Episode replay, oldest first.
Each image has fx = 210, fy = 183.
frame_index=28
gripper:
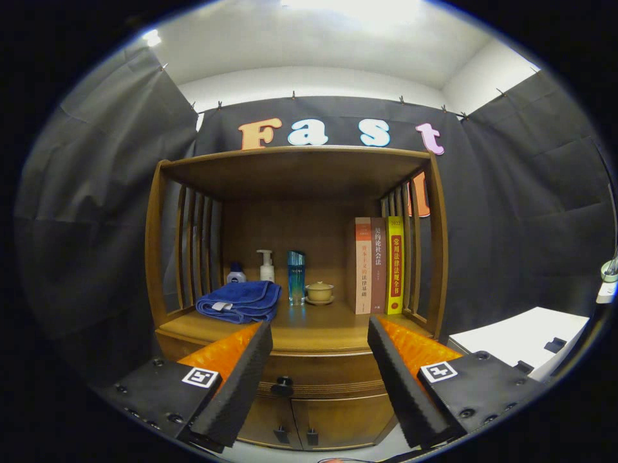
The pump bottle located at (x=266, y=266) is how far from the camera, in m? about 0.648 m
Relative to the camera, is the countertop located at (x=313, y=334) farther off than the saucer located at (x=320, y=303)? no
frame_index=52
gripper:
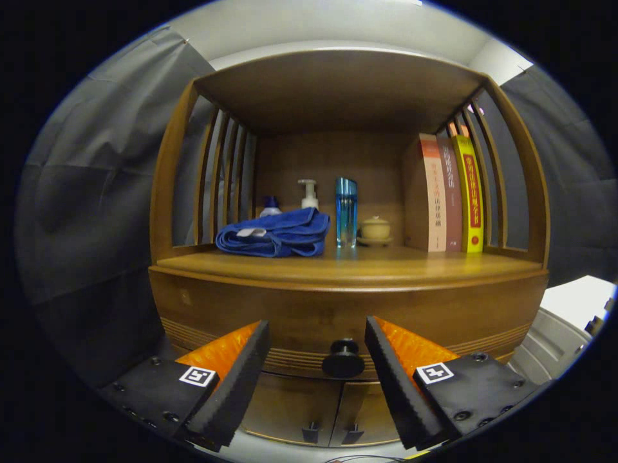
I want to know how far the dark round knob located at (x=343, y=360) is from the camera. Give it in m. about 0.151 m
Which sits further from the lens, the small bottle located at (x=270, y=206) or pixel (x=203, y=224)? the small bottle located at (x=270, y=206)
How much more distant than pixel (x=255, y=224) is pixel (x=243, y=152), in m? about 0.146 m
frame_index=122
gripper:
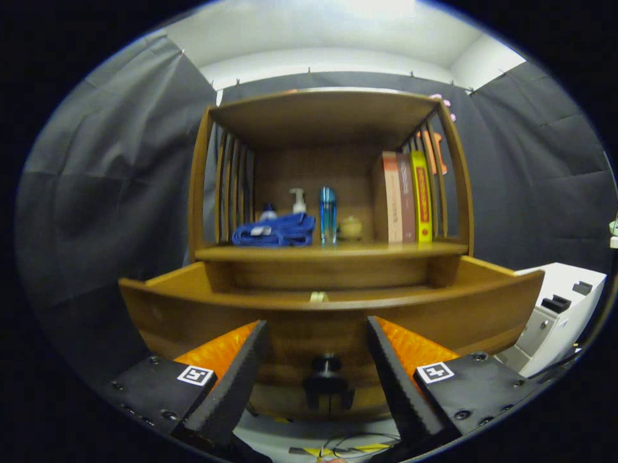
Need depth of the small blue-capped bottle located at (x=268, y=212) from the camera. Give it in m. about 0.702 m
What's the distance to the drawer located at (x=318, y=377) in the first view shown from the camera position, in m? about 0.290 m
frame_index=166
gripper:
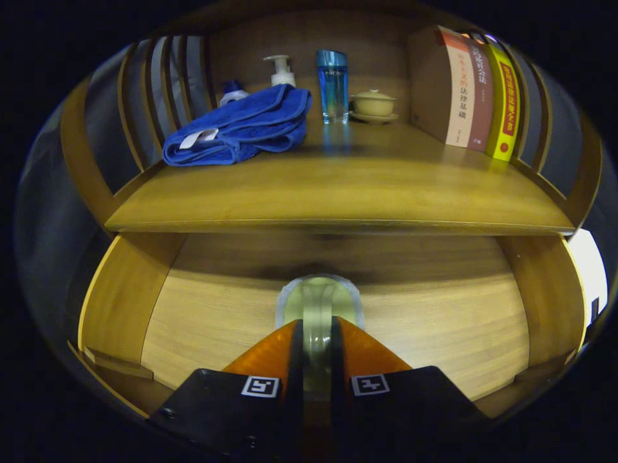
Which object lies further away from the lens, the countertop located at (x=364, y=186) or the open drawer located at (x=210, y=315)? the open drawer
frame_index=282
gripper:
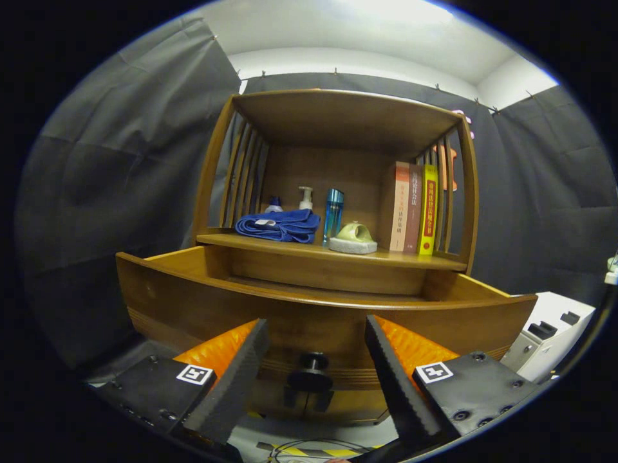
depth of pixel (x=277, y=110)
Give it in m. about 0.468 m
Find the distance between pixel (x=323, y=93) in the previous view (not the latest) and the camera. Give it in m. about 0.306 m
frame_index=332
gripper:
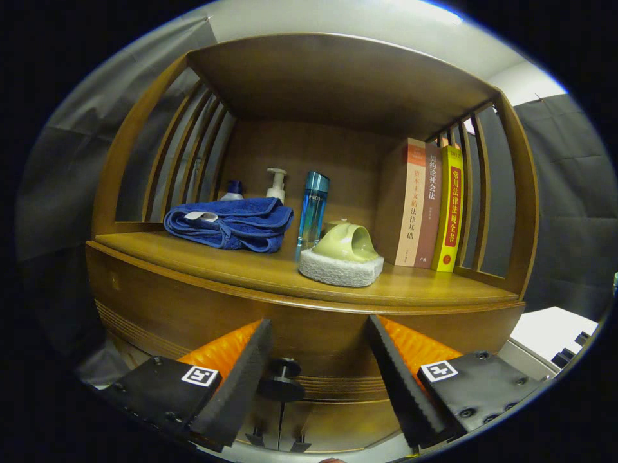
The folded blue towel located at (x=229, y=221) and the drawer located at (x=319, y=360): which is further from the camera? the folded blue towel
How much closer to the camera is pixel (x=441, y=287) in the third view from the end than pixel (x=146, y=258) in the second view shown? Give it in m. 0.455 m
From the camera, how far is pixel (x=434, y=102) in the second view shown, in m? about 0.324 m
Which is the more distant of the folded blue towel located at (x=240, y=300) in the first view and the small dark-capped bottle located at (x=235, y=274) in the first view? the small dark-capped bottle
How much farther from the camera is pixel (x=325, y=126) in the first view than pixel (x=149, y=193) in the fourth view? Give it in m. 1.028 m
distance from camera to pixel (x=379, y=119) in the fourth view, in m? about 0.300 m
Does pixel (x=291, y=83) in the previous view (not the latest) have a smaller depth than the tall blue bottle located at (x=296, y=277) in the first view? no
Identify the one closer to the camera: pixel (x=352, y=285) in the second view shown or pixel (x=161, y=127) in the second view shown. pixel (x=352, y=285) in the second view shown
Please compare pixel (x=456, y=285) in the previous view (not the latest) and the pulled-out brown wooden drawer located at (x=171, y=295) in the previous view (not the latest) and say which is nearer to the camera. the pulled-out brown wooden drawer located at (x=171, y=295) in the previous view (not the latest)
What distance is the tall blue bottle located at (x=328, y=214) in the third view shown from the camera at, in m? about 0.670 m
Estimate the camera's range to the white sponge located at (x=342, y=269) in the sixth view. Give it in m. about 0.186 m
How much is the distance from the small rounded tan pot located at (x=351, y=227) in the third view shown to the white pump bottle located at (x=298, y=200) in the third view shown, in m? about 0.207 m
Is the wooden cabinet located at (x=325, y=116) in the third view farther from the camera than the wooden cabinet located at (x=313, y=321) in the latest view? yes
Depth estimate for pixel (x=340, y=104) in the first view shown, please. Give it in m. about 1.242 m
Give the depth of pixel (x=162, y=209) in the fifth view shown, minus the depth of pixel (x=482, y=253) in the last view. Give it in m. 0.526 m
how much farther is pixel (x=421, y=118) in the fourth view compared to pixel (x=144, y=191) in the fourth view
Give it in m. about 0.086 m
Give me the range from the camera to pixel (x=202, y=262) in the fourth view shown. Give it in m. about 0.254 m
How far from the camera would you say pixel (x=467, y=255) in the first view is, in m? about 0.951 m
